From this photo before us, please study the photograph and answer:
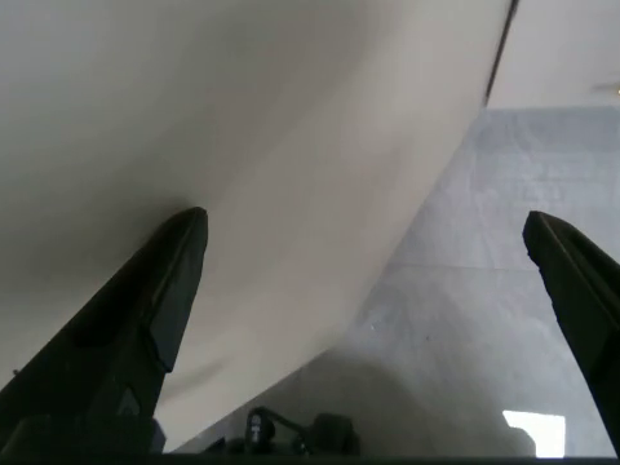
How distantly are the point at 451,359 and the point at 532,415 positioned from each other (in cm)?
14.2

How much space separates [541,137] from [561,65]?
0.20m

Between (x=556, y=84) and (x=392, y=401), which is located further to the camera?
(x=392, y=401)

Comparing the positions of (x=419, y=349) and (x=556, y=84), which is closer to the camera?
(x=556, y=84)

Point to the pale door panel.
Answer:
[249,168]

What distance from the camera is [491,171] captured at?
66.4 cm

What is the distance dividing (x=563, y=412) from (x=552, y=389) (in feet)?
0.12

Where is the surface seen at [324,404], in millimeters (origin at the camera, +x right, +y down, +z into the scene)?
(26, 290, 712)

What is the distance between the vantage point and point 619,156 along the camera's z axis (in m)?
0.61

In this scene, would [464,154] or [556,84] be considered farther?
[464,154]

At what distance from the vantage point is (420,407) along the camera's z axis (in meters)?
0.67

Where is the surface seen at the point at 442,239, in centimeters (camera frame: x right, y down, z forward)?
(21.7, 1.2, 68.2)

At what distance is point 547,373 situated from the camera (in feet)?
2.02

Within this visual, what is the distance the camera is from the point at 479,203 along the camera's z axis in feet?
2.19

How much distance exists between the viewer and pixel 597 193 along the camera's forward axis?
2.024 feet

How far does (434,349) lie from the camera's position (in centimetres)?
66.9

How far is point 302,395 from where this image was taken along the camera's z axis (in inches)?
28.50
